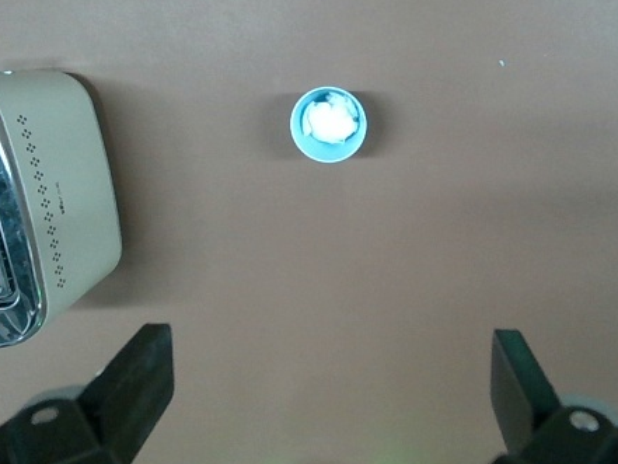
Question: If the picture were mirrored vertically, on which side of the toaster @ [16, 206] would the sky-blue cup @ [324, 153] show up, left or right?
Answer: right

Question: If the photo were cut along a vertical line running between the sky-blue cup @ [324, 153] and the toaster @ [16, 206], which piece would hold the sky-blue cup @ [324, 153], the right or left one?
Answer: right

